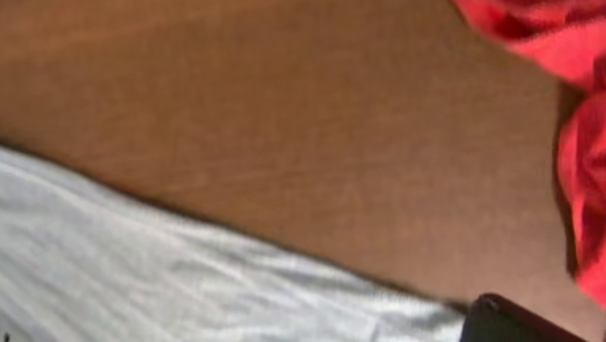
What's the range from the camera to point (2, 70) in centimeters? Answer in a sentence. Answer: The depth is 28.1 centimetres.
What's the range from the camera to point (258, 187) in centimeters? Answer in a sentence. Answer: The depth is 28.9 centimetres.
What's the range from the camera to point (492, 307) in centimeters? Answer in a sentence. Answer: The depth is 9.4 centimetres.
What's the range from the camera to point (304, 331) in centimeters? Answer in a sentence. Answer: The depth is 29.9 centimetres.
